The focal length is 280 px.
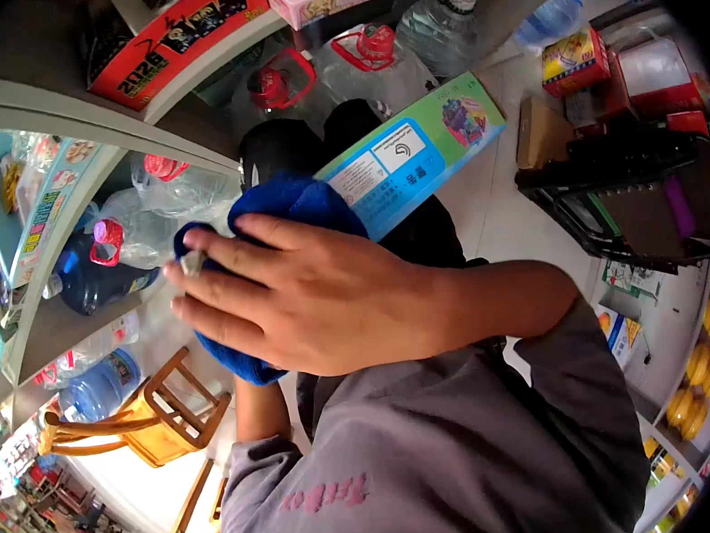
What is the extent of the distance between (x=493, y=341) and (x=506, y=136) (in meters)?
0.93

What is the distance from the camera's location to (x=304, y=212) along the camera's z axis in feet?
0.57

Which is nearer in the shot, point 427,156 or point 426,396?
point 427,156

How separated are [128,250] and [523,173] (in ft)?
4.23

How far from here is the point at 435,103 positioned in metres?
0.21

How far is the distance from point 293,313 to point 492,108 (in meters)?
0.26

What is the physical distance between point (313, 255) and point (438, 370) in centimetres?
24.3

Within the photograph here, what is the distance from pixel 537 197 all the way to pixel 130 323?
1.65m

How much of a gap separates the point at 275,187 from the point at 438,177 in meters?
0.13

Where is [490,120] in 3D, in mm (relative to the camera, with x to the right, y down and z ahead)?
(134, -142, 222)

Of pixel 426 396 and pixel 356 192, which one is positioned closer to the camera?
pixel 356 192

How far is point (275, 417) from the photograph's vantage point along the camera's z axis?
0.36 m

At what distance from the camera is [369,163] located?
200 mm

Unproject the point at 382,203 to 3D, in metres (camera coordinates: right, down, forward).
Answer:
(0.021, -0.048, 0.207)

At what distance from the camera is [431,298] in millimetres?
168

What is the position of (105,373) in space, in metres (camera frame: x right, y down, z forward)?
(-1.027, 0.441, 0.744)

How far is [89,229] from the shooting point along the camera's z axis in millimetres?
435

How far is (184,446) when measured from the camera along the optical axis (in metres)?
0.69

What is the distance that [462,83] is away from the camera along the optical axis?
0.21 meters

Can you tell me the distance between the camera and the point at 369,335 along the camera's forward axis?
0.527 ft
